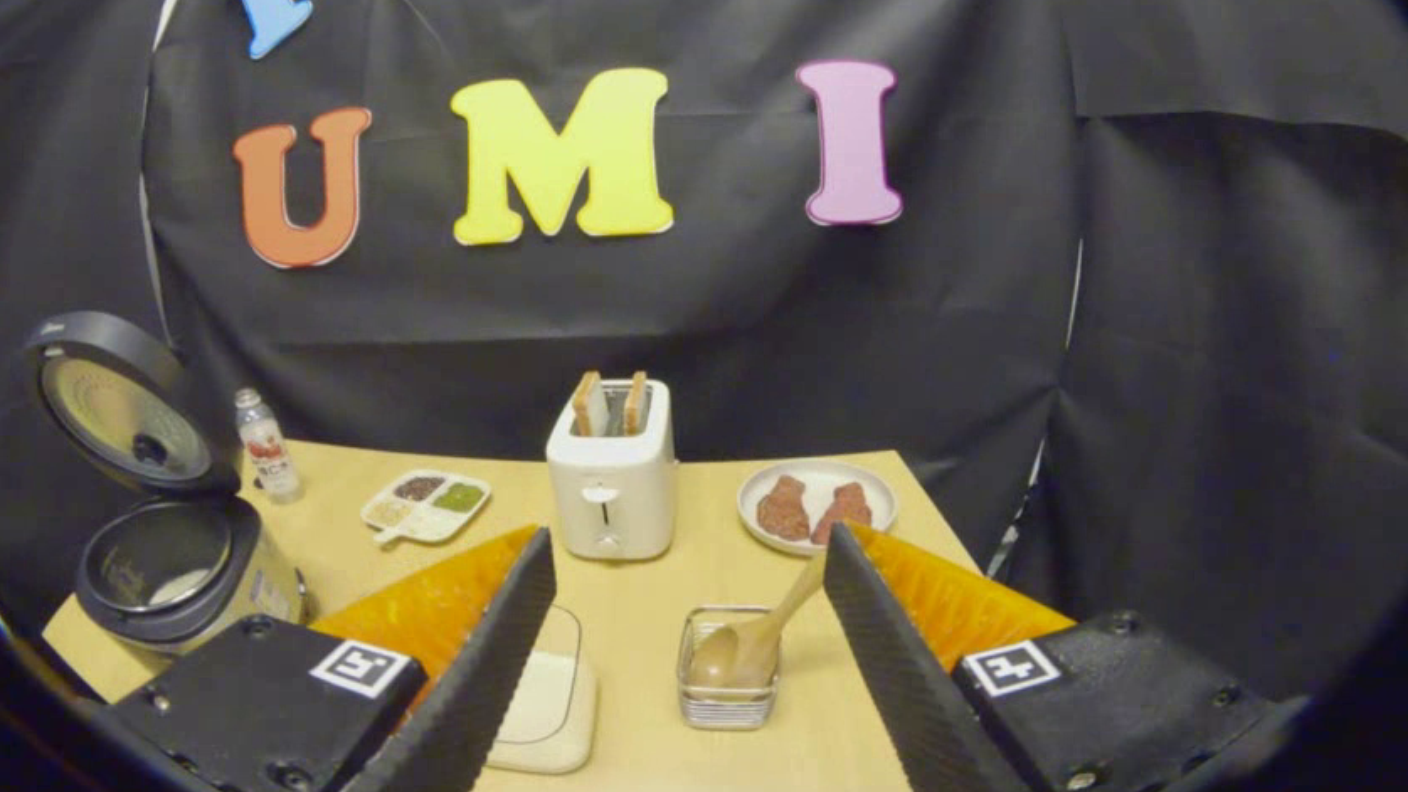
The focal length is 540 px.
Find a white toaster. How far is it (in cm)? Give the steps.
Location: (611, 471)
Opposite edges: (552, 478), (674, 467)
Size in the image = sqrt((674 - 552)**2 + (478 - 467)**2) = 122 px
Actual size ~ 12.8 cm
Distance from the camera = focal length * actual size / size in the image = 540 * 12.8 / 122 = 56.7 cm
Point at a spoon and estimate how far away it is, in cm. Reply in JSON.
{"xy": [730, 661], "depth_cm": 33.2}
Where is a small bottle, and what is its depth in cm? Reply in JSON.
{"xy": [253, 417], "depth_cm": 54.1}
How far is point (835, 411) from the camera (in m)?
0.900
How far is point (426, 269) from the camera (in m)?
0.813
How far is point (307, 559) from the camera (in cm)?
48.4
